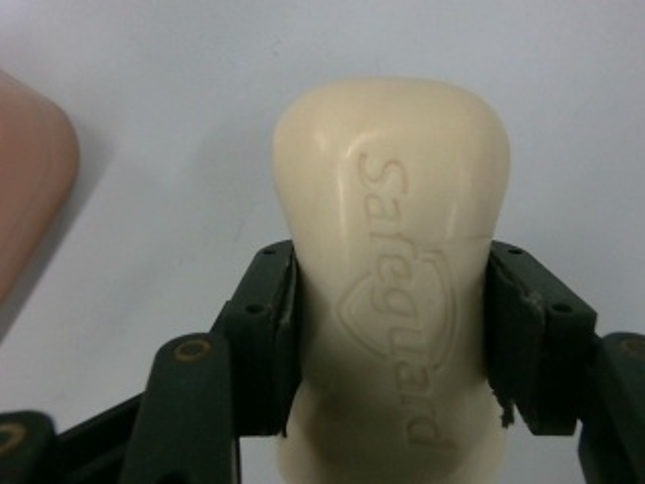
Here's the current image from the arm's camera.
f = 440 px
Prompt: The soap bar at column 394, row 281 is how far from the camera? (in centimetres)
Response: Around 8.0 cm.

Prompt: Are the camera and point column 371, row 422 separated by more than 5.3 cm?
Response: yes

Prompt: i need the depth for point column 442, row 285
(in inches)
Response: I'd estimate 3.1 in.

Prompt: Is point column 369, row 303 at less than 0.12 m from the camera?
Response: yes

